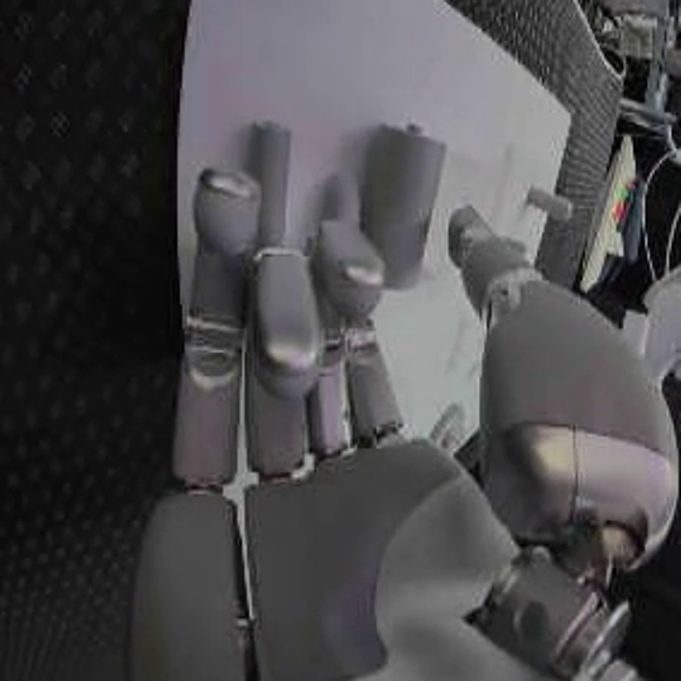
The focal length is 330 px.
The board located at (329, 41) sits 10.4cm from the camera.
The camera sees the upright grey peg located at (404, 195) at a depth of 13.2cm.
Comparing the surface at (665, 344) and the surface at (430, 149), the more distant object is the surface at (665, 344).
